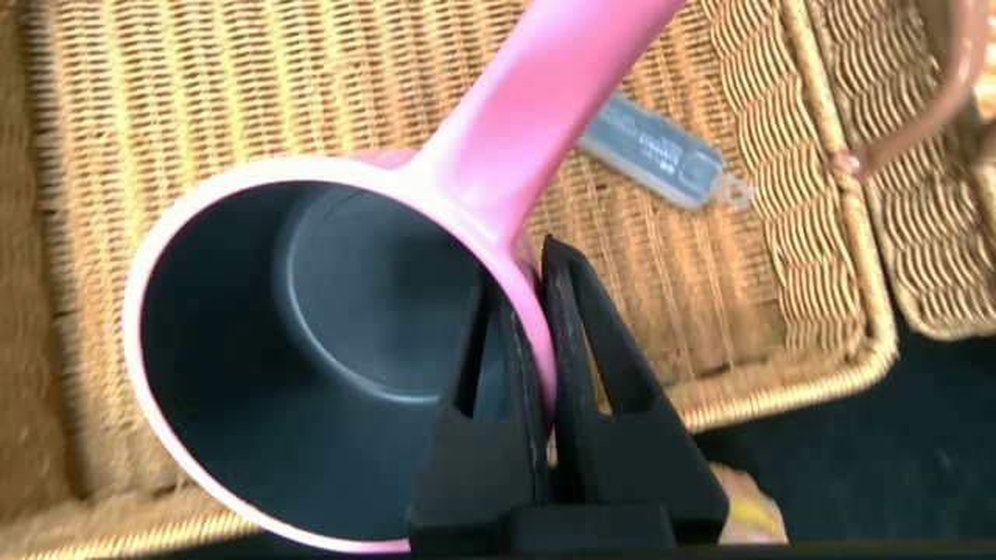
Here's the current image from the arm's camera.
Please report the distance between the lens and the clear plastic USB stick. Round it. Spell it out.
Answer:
twenty-seven centimetres
